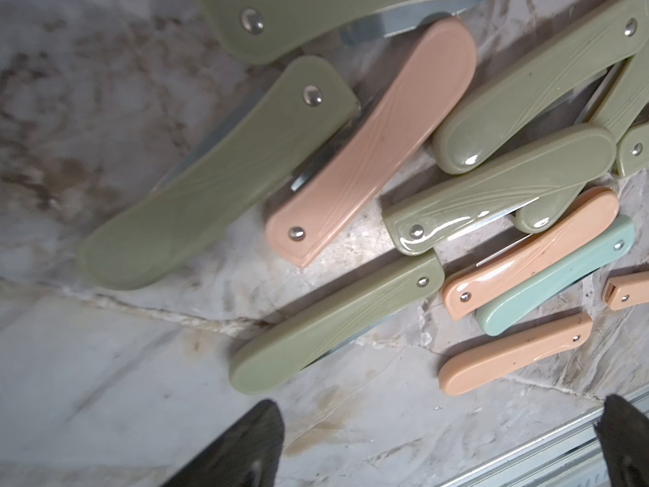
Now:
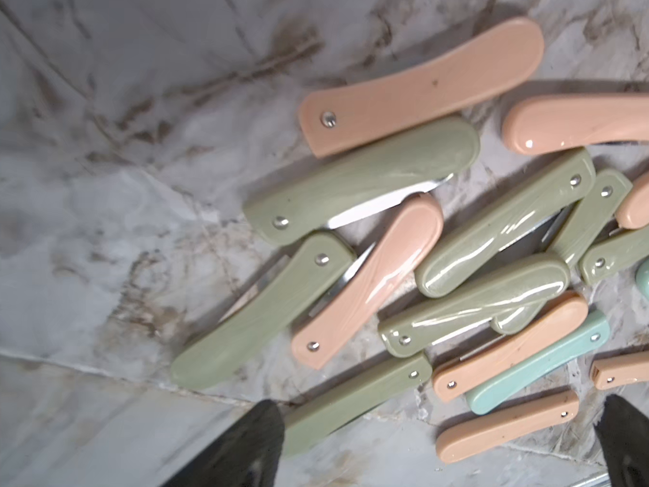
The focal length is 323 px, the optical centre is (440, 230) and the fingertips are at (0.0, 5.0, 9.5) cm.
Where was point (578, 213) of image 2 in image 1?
[626, 77]
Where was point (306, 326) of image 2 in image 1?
[286, 204]
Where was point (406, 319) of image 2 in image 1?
[420, 203]
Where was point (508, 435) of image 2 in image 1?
[519, 362]
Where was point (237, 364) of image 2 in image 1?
[185, 260]
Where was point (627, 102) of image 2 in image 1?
out of view
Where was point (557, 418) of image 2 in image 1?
[568, 342]
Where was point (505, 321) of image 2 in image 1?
[533, 216]
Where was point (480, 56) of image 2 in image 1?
out of view
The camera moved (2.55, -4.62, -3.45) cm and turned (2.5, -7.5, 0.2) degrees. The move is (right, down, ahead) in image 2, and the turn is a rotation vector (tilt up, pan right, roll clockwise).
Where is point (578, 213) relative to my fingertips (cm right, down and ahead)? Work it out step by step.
In image 1: (626, 77)
Lens distortion: small
Without the rotation = (626, 77) rotated by (-2.5, 7.5, -0.2) degrees = (682, 80)
Parallax in y = 80 - 213 = -133 px
Pixels from centre = 80 - 230 = -150 px
Depth = (focal length · move down - pixels from centre · move ahead) / parallax = (323 · (-4.62) - (-150) · (-3.45)) / (-133) = (-1492.26 - 517.5) / (-133) = -2009.76 / (-133) = 15.1 cm
Right of the camera = (x - centre x) · depth / focal length = (578 - 440) · 15.1 / 323 = 6.5 cm
Down from the camera = (y - centre y) · depth / focal length = (213 - 230) · 15.1 / 323 = -0.8 cm
From the fingertips = (right, down, depth) - fingertips = (6.5, -0.8, 15.1) - (0.0, 5.0, 9.5) = (6.5, -5.8, 5.6) cm
Between the fingers? no
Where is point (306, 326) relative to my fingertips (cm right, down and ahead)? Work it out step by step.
In image 1: (286, 204)
Lens distortion: small
Without the rotation = (286, 204) rotated by (-2.5, 7.5, -0.2) degrees = (335, 220)
Parallax in y = 220 - 326 = -106 px
Pixels from centre = 220 - 230 = -10 px
Depth = (focal length · move down - pixels from centre · move ahead) / parallax = (323 · (-4.62) - (-10) · (-3.45)) / (-106) = (-1492.26 - 34.5) / (-106) = -1526.76 / (-106) = 14.4 cm
Right of the camera ≈ -5.9 cm
Down from the camera ≈ 4.0 cm
From the fingertips = (right, down, depth) - fingertips = (-5.9, 4.0, 14.4) - (0.0, 5.0, 9.5) = (-5.9, -1.0, 4.9) cm
Between the fingers? no
